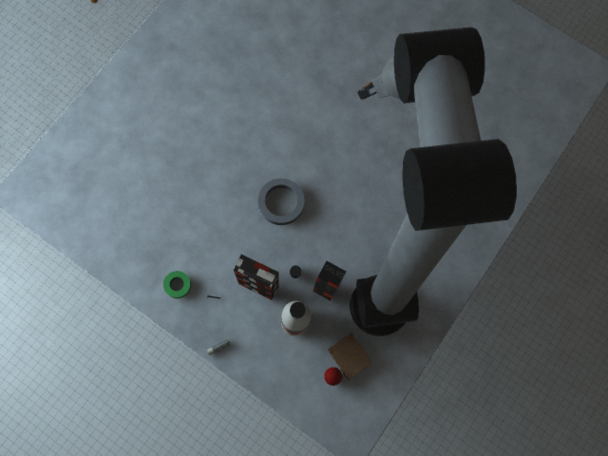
Prompt: Need the farther of the box at pixel 329,280 and pixel 571,190 from the camera.
Response: pixel 571,190

Prompt: Can you tell how far the bottle at pixel 295,318 is from the camera?
Response: about 124 cm

Prompt: How much distance lies between the bottle at pixel 295,318 and the ball at pixel 332,376, point to point?
Response: about 21 cm

Prompt: How far back from the lens is the ball at pixel 332,376?
Response: about 138 cm

Prompt: Which is farther out, pixel 436,193 or pixel 41,385?
Response: pixel 41,385

Prompt: What is the distance between the camera and pixel 439,65?
Response: about 91 cm

Prompt: Of pixel 135,356 and pixel 272,263, which is a longer way from the camera?
Response: pixel 135,356

Prompt: depth of pixel 166,325
Response: about 144 cm

